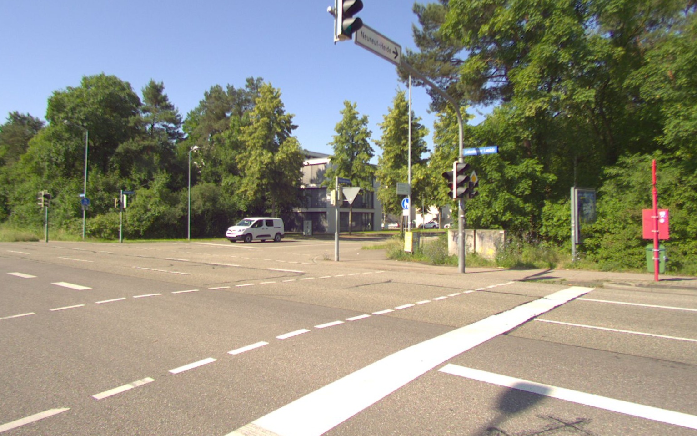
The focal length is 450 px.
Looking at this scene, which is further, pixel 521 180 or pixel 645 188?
pixel 521 180

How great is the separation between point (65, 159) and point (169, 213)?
12743mm

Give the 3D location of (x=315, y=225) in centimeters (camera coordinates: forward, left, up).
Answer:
(6026, 449, -90)

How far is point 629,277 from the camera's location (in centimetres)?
1295

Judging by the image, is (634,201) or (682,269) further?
(634,201)

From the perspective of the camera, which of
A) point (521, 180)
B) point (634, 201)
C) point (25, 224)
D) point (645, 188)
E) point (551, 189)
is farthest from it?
point (25, 224)

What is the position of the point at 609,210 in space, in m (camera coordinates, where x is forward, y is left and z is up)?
(17.75, -9.67, 0.29)

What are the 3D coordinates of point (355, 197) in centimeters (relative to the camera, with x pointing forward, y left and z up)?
(1936, -27, 85)

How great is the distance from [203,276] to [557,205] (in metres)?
14.7

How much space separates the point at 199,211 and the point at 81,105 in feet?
50.3

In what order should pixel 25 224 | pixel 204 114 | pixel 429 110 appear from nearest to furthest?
pixel 429 110
pixel 25 224
pixel 204 114

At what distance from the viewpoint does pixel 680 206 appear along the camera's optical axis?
52.4 feet

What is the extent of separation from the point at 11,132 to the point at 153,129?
1983 cm

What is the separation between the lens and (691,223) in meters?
16.0

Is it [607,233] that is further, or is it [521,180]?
[521,180]

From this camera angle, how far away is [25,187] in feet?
135

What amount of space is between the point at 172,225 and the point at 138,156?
1598 cm

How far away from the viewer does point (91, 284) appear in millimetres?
9494

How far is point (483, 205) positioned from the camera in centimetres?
2074

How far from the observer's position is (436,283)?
11.5m

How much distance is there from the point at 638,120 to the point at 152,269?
22052 mm

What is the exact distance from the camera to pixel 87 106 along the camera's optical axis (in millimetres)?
40132

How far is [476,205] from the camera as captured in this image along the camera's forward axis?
20.7 metres
